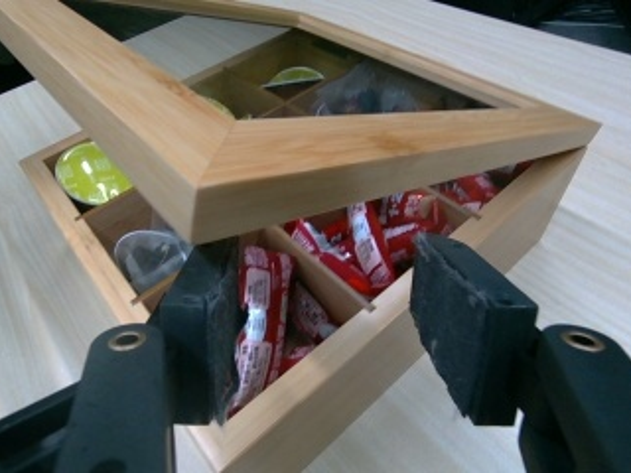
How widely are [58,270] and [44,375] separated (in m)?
0.079

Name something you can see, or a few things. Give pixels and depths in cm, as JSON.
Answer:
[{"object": "green capsule", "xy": [89, 172], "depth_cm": 24.8}]

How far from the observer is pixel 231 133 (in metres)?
0.088

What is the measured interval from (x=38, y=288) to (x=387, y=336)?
0.242 m

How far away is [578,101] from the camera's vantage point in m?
0.379

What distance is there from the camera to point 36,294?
0.276 meters

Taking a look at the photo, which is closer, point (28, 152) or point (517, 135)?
point (517, 135)

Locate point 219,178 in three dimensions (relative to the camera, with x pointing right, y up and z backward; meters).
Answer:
(-0.016, 0.010, -0.071)

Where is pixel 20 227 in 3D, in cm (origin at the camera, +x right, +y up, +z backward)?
(-23.0, 0.7, -31.9)

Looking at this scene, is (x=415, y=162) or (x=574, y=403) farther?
(x=415, y=162)

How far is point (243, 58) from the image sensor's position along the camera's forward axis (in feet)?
1.015

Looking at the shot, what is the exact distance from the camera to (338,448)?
0.675 ft

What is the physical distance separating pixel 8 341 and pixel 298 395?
212 mm

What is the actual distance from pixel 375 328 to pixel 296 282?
5.5 centimetres

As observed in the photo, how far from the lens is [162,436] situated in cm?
4.8

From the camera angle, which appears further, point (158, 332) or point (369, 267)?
point (369, 267)

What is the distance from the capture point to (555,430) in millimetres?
66

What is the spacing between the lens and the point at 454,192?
0.796 ft
